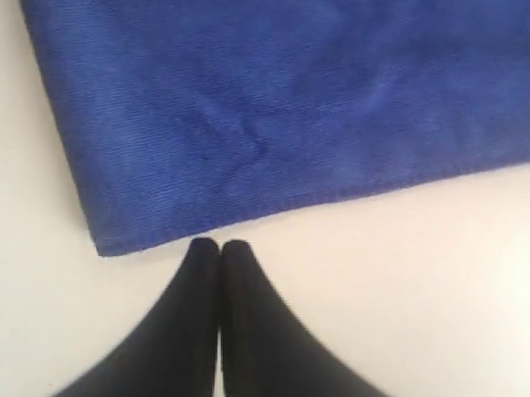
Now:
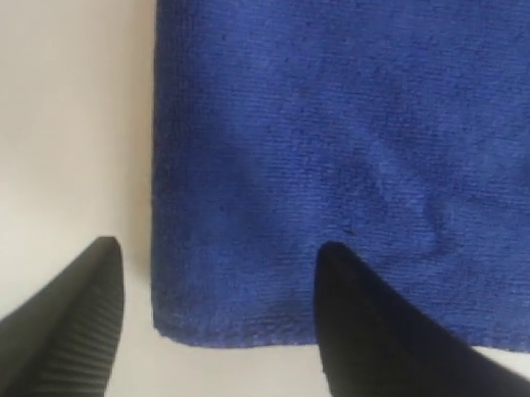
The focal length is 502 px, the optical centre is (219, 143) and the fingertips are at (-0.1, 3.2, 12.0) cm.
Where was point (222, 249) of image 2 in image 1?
[122, 188]
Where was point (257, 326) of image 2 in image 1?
[160, 230]
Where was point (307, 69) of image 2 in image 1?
[142, 65]
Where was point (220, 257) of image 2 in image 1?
[122, 194]
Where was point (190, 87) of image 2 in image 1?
[69, 95]
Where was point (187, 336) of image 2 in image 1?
[117, 249]
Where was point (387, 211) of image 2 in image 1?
[220, 137]
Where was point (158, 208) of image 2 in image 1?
[75, 171]
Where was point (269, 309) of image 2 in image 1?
[165, 219]
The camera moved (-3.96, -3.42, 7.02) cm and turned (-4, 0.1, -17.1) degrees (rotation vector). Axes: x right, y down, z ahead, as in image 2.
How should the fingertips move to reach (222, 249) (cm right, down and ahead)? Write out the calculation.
In image 1: (122, 188)
Lens distortion: small
Without the rotation = (122, 188) rotated by (4, -0.1, 17.1) degrees = (118, 123)
Parallax in y = 123 - 249 = -126 px
Pixels from centre = 123 - 143 = -20 px
Depth = (focal length * move down - pixels from centre * move ahead) / parallax = (502 * (-3.42) - (-20) * 7.02) / (-126) = (-1716.84 - (-140.4)) / (-126) = -1576.44 / (-126) = 12.5 cm
Right of the camera = (x - centre x) * depth / focal length = (222 - 219) * 12.5 / 502 = 0.1 cm
Down from the camera = (y - centre y) * depth / focal length = (249 - 143) * 12.5 / 502 = 2.6 cm
Offset = (right, down, depth) - fingertips = (0.1, 2.6, 12.5) - (-0.1, 3.2, 12.0) = (0.2, -0.6, 0.5) cm
Is that point where the fingertips would close? maybe
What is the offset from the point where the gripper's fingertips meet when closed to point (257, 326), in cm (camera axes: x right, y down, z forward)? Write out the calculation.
In image 1: (160, 230)
Lens distortion: small
Without the rotation = (160, 230) rotated by (4, -0.1, 17.1) degrees = (142, 174)
Parallax in y = 174 - 326 = -152 px
Pixels from centre = 174 - 143 = 31 px
Depth = (focal length * move down - pixels from centre * move ahead) / parallax = (502 * (-3.42) - 31 * 7.02) / (-152) = (-1716.84 - 217.62) / (-152) = -1934.46 / (-152) = 12.7 cm
Right of the camera = (x - centre x) * depth / focal length = (257 - 219) * 12.7 / 502 = 1.0 cm
Down from the camera = (y - centre y) * depth / focal length = (326 - 143) * 12.7 / 502 = 4.6 cm
Offset = (right, down, depth) - fingertips = (1.0, 4.6, 12.7) - (-0.1, 3.2, 12.0) = (1.1, 1.4, 0.7) cm
Is that point where the fingertips would close? maybe
